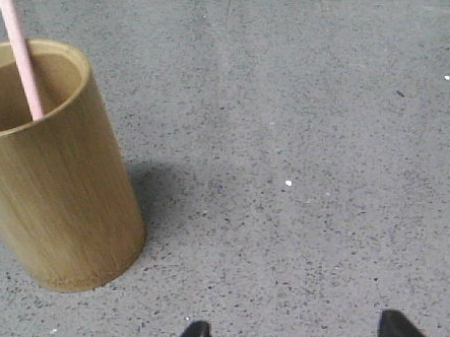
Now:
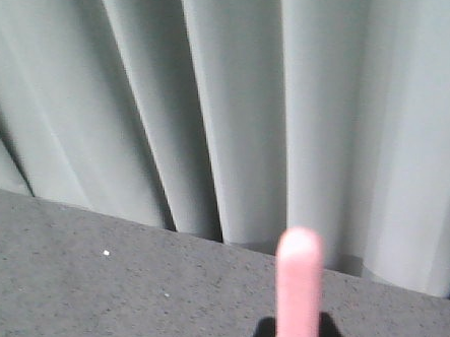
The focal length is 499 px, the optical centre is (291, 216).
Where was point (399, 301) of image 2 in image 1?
[142, 2]
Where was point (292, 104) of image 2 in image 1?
out of view
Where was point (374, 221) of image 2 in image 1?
out of view
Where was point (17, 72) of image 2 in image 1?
out of view
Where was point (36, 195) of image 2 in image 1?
out of view
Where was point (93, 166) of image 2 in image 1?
out of view
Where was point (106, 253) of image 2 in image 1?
out of view
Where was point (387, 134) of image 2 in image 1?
out of view
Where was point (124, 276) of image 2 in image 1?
out of view
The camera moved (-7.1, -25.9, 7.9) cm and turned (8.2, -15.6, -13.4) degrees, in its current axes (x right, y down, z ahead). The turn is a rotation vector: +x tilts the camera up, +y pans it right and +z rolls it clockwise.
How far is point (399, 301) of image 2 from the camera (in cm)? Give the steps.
Same point in image 1: (142, 2)
Lens distortion: small
Corrected for the turn = (142, 2) rotated by (-8.2, 15.6, 13.4) degrees = (326, 76)
Disparity in y = 76 - 301 = -225 px
Pixels from centre = 76 - 216 = -140 px
Depth = (focal length * move down - pixels from centre * move ahead) / disparity = (499 * (-25.9) - (-140) * 7.9) / (-225) = (-12924.1 - (-1106)) / (-225) = -11818.1 / (-225) = 52.5 cm
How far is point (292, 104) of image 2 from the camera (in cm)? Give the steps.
Same point in image 1: out of view, so can't triangulate
Estimated depth ≈ 45.2 cm
